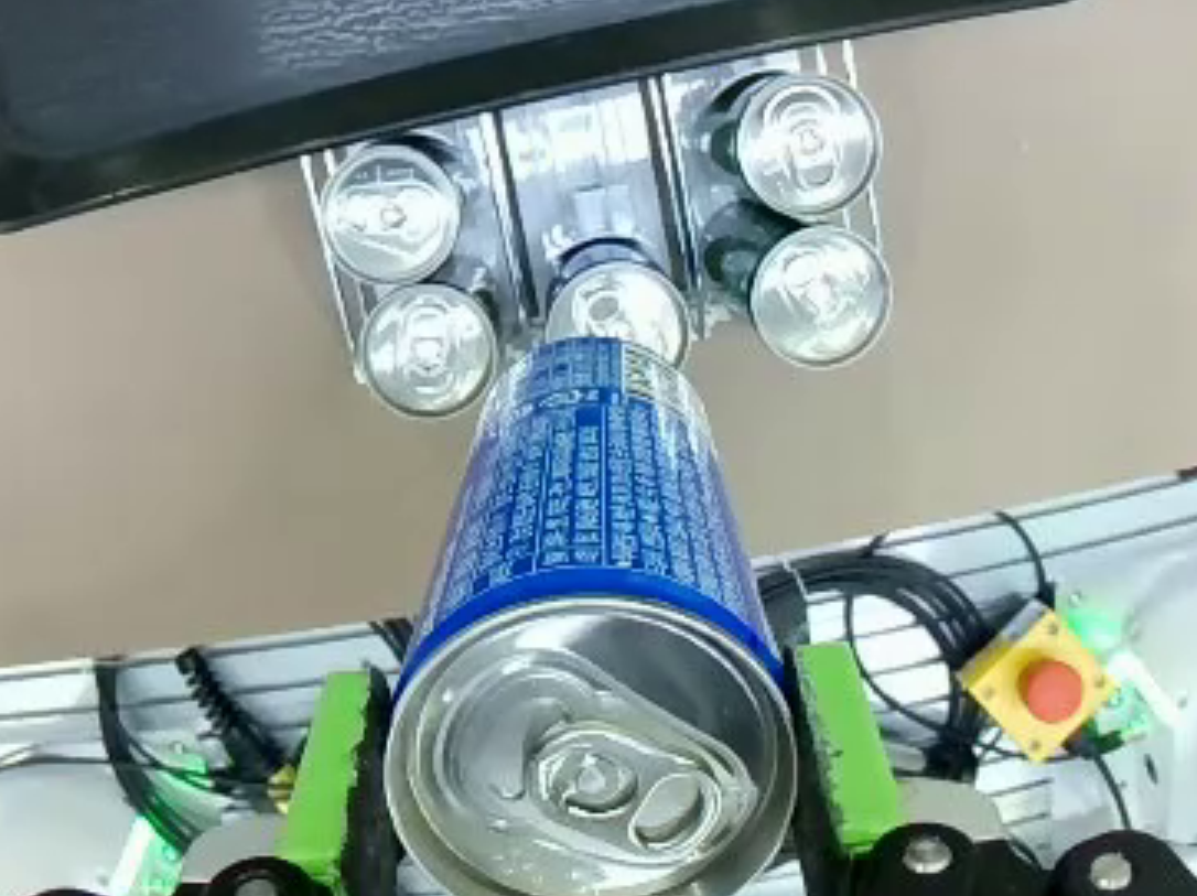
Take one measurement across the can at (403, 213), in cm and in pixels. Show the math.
Physical span ≈ 5.2 cm
Opposite edges: (319, 213), (461, 213)
Span in the image = 461 - 319 = 142 px
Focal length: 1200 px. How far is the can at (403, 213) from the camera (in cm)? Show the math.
Distance = focal length * physical span / span in the image = 1200 * 5.2 / 142 = 43.9 cm
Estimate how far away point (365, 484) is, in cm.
58.8
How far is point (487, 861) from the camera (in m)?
0.141
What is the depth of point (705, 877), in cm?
13.9
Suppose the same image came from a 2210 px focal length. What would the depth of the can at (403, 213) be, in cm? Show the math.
Distance = focal length * physical span / span in the image = 2210 * 5.2 / 142 = 80.9 cm
